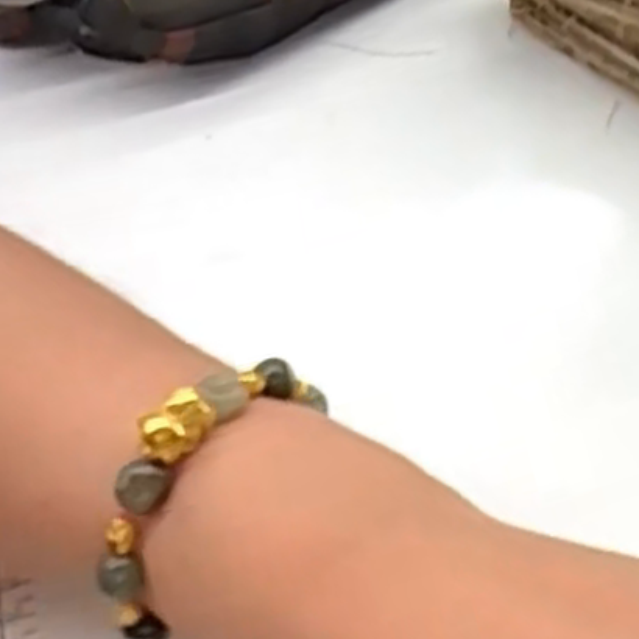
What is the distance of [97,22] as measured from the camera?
450 millimetres

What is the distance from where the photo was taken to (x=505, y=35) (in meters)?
0.47

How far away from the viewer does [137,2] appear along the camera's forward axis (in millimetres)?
440

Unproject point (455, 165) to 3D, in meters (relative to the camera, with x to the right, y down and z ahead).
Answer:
(0.051, -0.058, 0.431)

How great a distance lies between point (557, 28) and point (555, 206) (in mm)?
75

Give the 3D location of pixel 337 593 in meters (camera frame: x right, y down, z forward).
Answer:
(0.004, 0.050, 0.215)

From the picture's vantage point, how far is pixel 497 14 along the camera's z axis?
479mm

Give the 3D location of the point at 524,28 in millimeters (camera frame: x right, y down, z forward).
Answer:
(83, -118, 461)

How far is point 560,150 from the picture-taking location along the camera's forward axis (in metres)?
0.42

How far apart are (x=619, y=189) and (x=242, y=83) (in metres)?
0.15

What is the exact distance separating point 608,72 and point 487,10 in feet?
0.26

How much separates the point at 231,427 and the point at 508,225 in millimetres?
209

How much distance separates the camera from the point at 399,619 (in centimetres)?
21.2

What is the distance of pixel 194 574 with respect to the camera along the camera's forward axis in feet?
0.76

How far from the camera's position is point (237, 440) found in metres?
0.24

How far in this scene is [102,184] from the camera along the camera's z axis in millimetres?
427
